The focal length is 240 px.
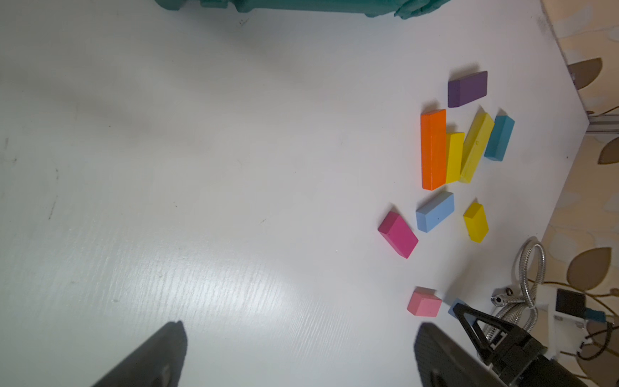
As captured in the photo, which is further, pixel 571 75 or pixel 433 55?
pixel 571 75

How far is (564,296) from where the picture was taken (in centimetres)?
35.4

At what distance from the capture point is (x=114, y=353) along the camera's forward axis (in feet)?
0.572

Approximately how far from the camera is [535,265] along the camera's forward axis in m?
0.568

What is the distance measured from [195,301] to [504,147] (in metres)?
0.464

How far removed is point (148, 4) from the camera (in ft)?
0.486

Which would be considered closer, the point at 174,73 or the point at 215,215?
the point at 174,73

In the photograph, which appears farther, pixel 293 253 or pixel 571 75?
pixel 571 75

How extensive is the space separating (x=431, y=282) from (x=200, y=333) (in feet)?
1.117

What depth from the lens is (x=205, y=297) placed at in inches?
7.95

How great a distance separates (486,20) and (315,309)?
401 mm

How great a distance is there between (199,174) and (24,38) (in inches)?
4.34

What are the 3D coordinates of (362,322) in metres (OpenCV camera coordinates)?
(0.070, 0.161, 0.316)

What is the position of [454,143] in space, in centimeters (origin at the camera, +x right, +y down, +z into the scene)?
(18.3, -5.9, 31.2)

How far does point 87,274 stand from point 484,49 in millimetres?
480

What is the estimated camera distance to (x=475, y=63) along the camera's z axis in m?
0.327

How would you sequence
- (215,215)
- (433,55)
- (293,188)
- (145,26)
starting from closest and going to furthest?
1. (145,26)
2. (215,215)
3. (293,188)
4. (433,55)

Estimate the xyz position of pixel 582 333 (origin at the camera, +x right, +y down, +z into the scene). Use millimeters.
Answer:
(374, 181, 336)

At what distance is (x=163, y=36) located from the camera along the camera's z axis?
15.5 cm

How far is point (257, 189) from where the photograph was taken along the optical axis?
8.14 inches

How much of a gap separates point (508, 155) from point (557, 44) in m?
0.200

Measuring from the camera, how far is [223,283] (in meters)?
0.208

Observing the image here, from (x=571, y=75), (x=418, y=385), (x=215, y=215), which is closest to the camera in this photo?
(x=215, y=215)
